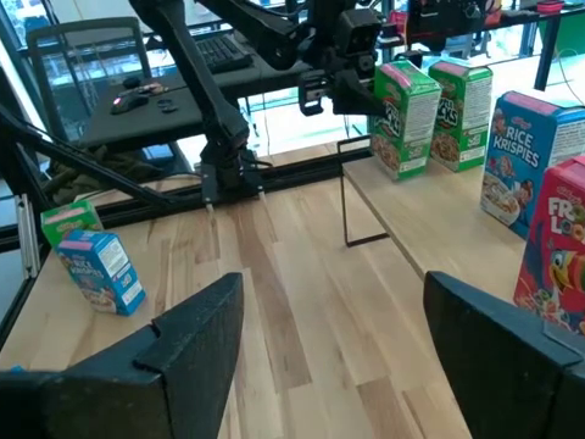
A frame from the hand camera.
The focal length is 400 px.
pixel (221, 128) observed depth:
28.7 inches
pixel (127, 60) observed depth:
65.3 inches
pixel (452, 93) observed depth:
18.2 inches
